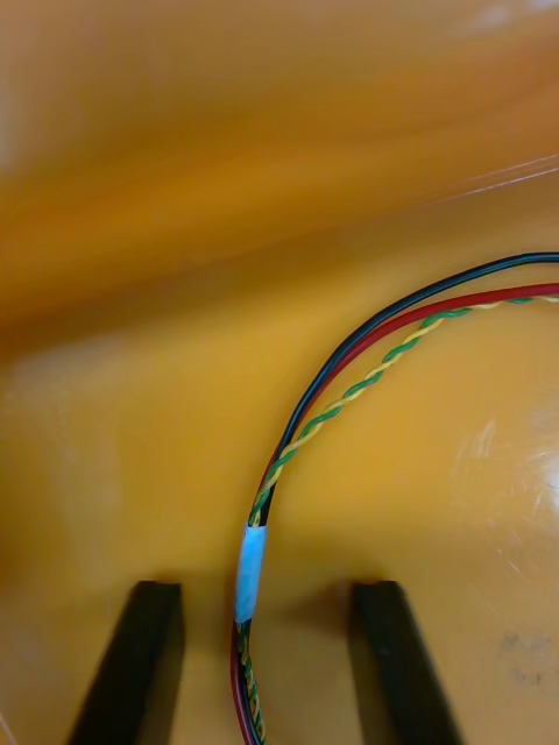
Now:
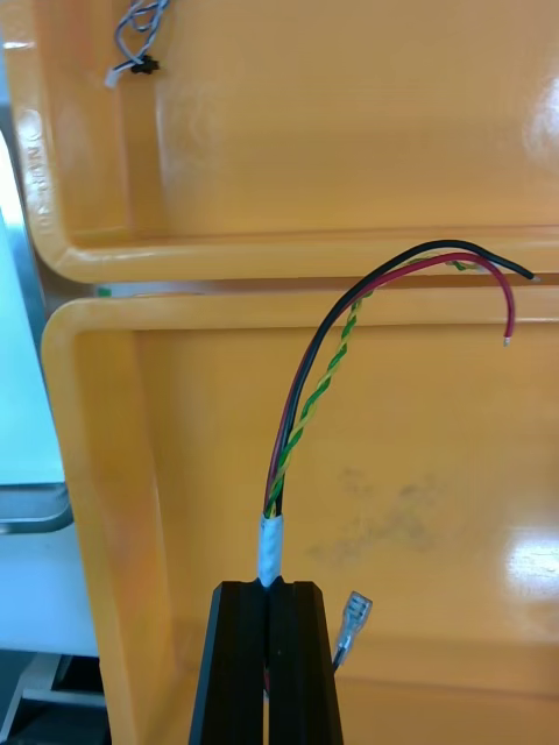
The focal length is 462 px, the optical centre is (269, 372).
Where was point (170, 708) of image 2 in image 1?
out of view
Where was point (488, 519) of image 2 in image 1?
out of view
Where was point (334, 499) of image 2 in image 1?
[498, 725]
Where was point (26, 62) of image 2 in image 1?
out of view
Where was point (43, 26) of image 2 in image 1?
out of view
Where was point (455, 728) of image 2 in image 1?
out of view
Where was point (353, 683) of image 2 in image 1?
out of view
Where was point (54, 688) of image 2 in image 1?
out of view
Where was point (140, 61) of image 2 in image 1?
out of view
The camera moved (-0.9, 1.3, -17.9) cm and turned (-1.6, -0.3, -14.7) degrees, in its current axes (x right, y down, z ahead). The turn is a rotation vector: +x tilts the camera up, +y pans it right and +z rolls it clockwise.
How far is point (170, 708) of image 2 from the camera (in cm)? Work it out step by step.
Match in image 1: out of view, so can't triangulate
Estimated depth ≈ 31.4 cm
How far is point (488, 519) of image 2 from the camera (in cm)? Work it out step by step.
Match in image 1: out of view, so can't triangulate
Estimated depth ≈ 28.5 cm
